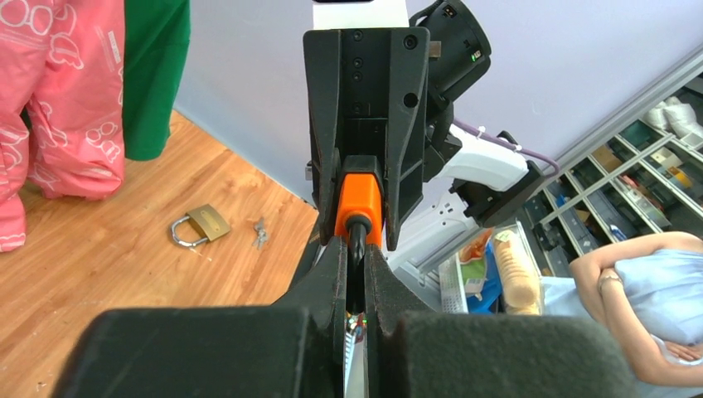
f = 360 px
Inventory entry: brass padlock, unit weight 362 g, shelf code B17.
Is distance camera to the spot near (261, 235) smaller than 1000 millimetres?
Yes

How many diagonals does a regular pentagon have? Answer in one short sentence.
A regular pentagon has five diagonals.

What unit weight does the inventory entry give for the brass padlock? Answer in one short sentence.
The unit weight given is 362 g.

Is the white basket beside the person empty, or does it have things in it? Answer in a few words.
It has things in it.

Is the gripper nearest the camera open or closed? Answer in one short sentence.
It is closed around the black part of an orange and black object.

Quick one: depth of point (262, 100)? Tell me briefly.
The depth is 810 millimetres.

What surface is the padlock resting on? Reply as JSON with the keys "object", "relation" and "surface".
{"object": "padlock", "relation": "on", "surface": "wooden tabletop"}

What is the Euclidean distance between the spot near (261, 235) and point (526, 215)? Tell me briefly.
Around 5208 millimetres.

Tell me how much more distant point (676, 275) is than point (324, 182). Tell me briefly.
The gap is 792 millimetres.

